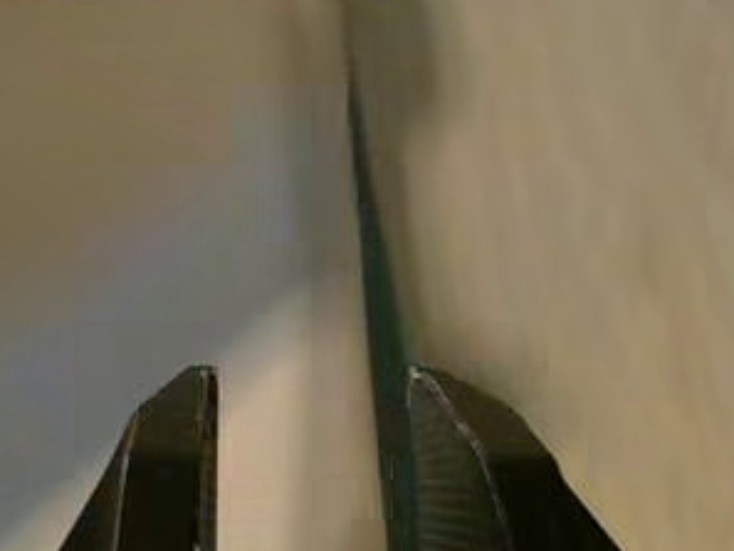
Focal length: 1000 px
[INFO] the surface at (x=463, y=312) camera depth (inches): 26.9
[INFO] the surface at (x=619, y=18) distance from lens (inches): 33.6
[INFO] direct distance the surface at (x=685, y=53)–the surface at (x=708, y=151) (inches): 4.0
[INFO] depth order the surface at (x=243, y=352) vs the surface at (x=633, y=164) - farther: surface at (x=633, y=164)
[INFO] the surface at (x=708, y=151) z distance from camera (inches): 30.6
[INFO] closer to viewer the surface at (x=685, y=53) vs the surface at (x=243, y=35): surface at (x=243, y=35)
